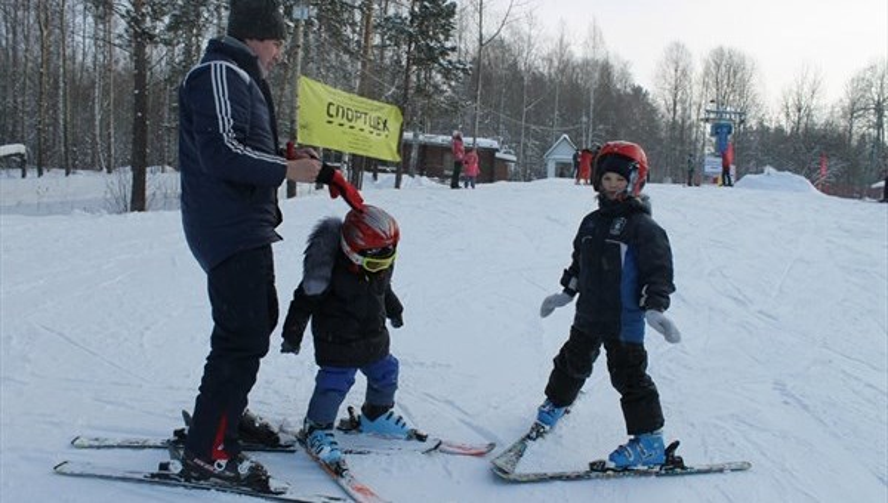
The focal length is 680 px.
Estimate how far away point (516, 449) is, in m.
3.259
